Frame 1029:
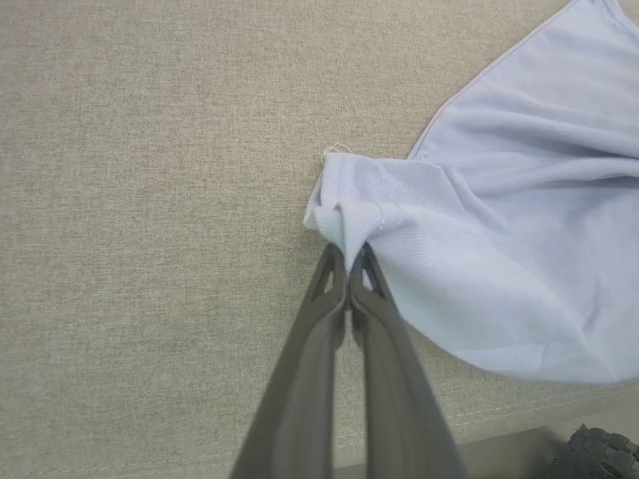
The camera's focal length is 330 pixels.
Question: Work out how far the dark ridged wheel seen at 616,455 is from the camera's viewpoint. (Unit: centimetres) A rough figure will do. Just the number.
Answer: 41

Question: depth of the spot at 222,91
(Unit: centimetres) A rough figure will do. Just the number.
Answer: 19

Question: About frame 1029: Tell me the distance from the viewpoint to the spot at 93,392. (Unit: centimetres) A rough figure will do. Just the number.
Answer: 16

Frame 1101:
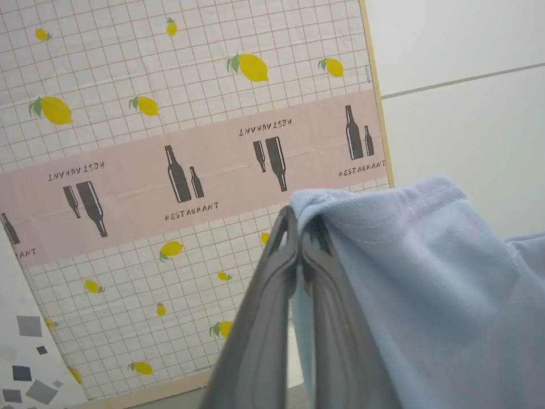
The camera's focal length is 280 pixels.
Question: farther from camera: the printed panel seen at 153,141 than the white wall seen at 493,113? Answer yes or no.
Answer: no

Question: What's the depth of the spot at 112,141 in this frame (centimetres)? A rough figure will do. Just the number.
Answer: 83

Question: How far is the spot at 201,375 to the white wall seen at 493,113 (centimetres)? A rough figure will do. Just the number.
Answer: 160

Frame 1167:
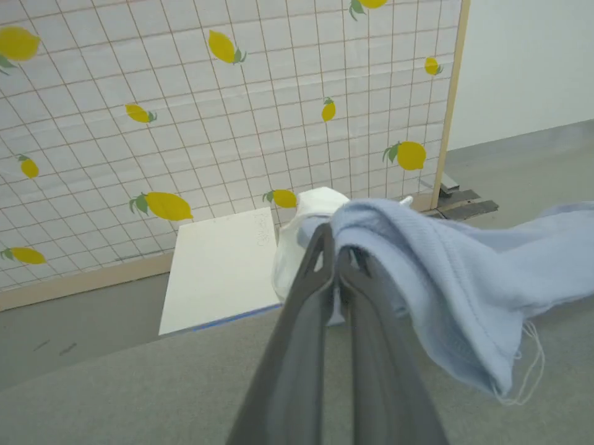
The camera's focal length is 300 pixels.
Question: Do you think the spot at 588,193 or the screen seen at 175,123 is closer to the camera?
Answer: screen seen at 175,123

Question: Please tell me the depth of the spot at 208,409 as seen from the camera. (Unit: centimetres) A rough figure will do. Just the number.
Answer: 21

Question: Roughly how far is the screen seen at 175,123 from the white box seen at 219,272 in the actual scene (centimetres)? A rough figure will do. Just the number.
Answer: 30

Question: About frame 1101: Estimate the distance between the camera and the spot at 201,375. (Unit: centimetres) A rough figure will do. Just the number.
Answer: 100

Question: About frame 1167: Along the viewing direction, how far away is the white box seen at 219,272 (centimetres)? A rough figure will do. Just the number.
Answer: 61

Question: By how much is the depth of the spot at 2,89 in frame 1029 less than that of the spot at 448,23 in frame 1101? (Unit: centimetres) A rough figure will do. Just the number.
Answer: 86

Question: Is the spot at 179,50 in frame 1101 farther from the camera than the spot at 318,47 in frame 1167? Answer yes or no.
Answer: yes

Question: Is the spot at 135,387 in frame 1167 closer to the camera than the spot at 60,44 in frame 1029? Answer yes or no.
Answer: no

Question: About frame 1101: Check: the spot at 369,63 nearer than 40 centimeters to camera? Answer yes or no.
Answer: no

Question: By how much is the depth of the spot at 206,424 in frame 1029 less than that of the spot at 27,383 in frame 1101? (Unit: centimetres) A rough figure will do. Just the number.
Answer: 81

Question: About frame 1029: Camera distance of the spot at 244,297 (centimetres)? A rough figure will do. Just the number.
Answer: 18

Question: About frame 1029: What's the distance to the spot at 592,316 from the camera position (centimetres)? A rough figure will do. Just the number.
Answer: 20

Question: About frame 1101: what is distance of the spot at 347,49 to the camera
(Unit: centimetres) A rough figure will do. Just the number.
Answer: 85

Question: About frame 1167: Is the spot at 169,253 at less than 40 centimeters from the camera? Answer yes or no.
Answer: no

